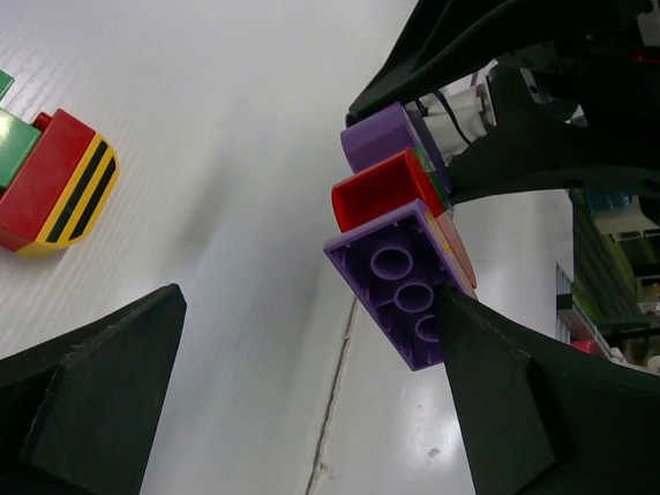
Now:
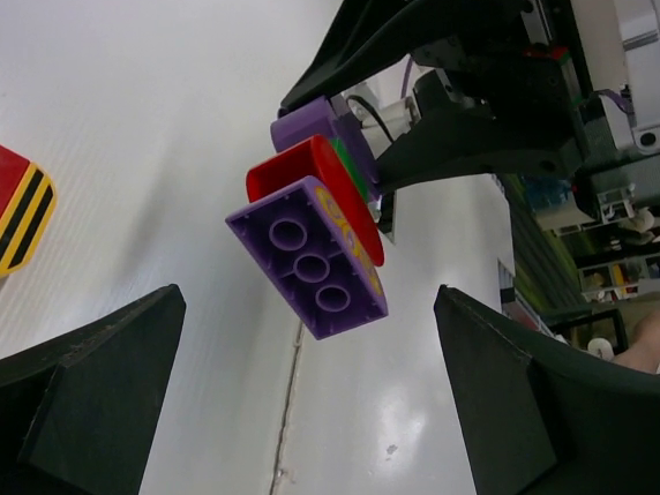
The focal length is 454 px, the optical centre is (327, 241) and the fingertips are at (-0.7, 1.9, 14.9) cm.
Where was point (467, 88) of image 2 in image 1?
[557, 91]
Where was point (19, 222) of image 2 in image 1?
[81, 193]
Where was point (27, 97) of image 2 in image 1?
[95, 66]
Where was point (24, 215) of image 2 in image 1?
[87, 186]
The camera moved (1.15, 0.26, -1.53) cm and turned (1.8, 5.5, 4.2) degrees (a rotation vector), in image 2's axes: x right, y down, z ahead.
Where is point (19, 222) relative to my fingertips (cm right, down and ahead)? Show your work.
Match in image 1: (81, 193)
Lens distortion: small
Without the rotation = (81, 193) rotated by (-1.8, -5.5, -4.2) degrees = (19, 226)
Disparity in y = 226 - 222 = 4 px, too small to triangulate
Estimated depth ≈ 21.8 cm
Right of the camera ≈ -15.0 cm
Down from the camera ≈ -1.0 cm
From the fingertips = (right, down, depth) - fingertips = (-15.0, -1.0, 21.8) - (-0.7, 1.9, 14.9) = (-14.3, -2.9, 6.9) cm
Is that point where the fingertips would close? no
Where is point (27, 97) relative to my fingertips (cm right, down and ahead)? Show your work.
Match in image 1: (95, 66)
Lens distortion: small
Without the rotation = (95, 66) rotated by (-1.8, -5.5, -4.2) degrees = (28, 92)
Disparity in y = 92 - 97 = -5 px, too small to triangulate
Estimated depth ≈ 26.5 cm
Right of the camera ≈ -17.8 cm
Down from the camera ≈ -8.5 cm
From the fingertips = (right, down, depth) - fingertips = (-17.8, -8.5, 26.5) - (-0.7, 1.9, 14.9) = (-17.1, -10.4, 11.6) cm
Is that point where the fingertips would close? no
